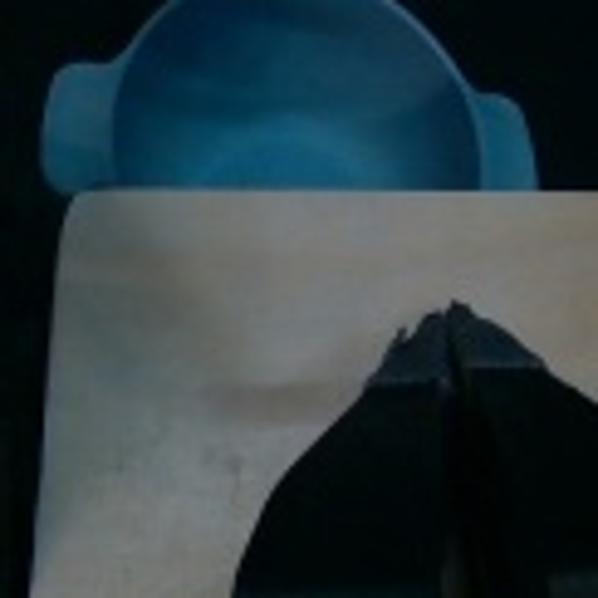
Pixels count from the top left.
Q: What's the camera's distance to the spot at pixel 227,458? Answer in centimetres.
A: 13.9 cm
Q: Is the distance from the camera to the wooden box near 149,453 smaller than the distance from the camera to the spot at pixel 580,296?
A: yes
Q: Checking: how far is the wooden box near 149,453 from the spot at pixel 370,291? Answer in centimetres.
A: 5.0 cm
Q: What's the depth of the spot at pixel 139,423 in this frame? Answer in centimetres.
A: 14.1 cm
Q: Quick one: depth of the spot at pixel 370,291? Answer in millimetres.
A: 159 mm
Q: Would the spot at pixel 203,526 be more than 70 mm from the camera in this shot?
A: yes
